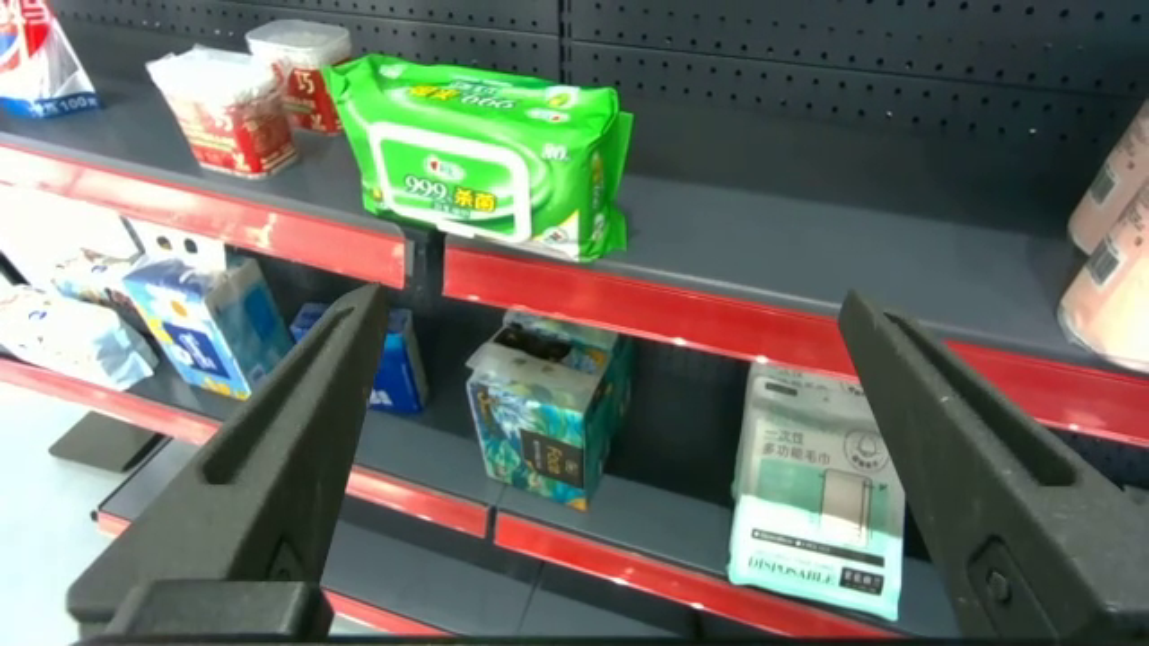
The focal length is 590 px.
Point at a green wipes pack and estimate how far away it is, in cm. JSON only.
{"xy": [489, 149], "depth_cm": 36.2}
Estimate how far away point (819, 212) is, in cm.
46.7
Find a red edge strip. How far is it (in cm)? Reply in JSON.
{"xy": [1083, 401], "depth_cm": 34.8}
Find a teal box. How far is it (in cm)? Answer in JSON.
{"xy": [209, 313], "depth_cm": 72.4}
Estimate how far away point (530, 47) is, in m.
0.630
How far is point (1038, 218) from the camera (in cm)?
46.1
